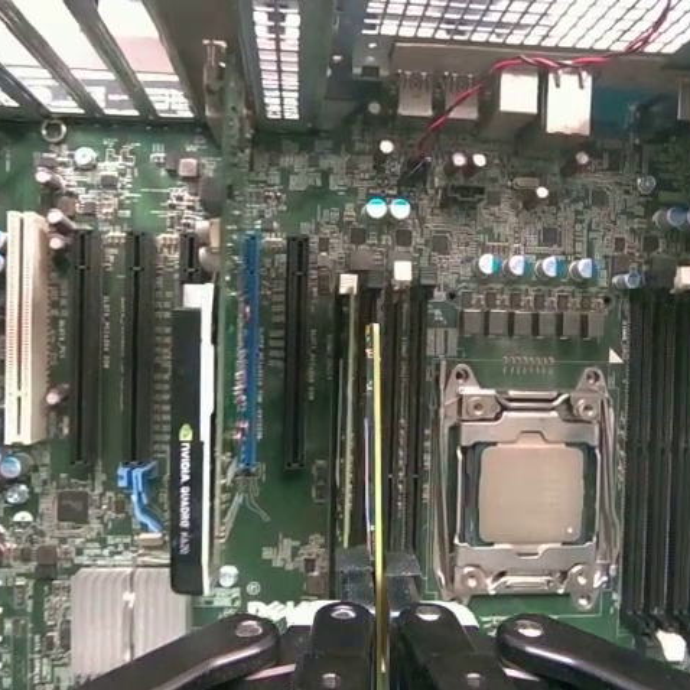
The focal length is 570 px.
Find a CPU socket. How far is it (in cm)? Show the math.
Location: (524, 484)
Opposite edges: (522, 593), (529, 391)
Apparent size = √((529 - 522)² + (593 - 391)²) = 202 px
Real size ≈ 8.3 cm
Depth = focal length · real size / apparent size = 570 · 8.3 / 202 = 23.4 cm
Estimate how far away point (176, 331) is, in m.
0.158
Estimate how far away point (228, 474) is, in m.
0.171
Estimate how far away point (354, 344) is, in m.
0.222
